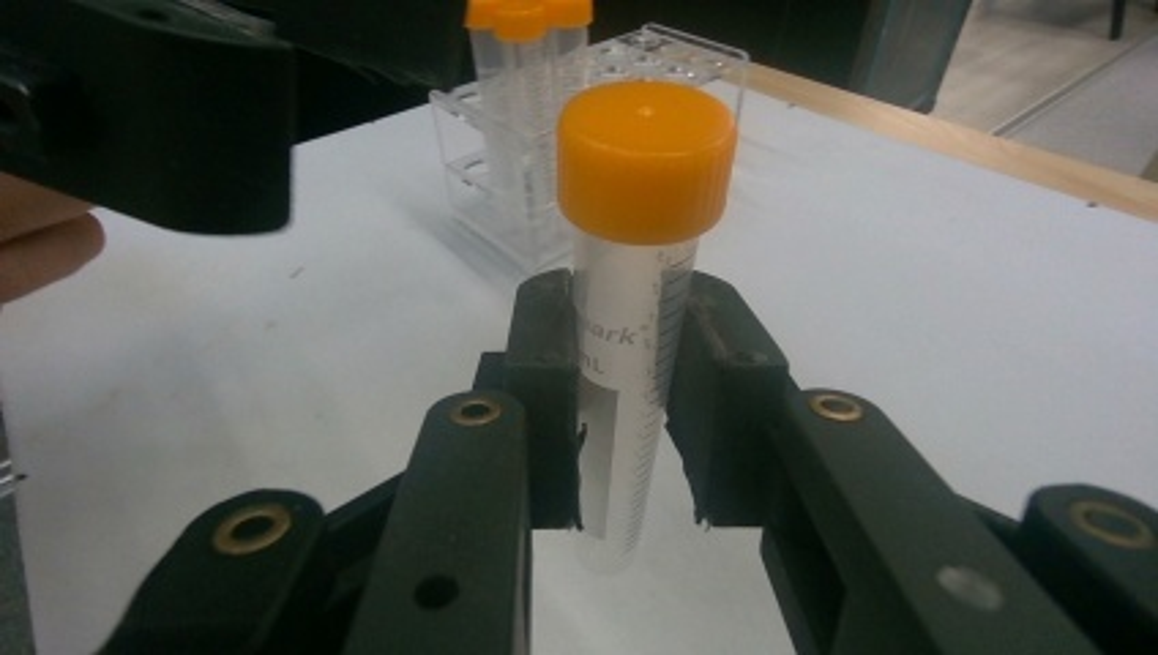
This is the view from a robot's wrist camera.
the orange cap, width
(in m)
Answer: 0.017 metres
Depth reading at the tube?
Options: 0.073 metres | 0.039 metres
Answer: 0.073 metres
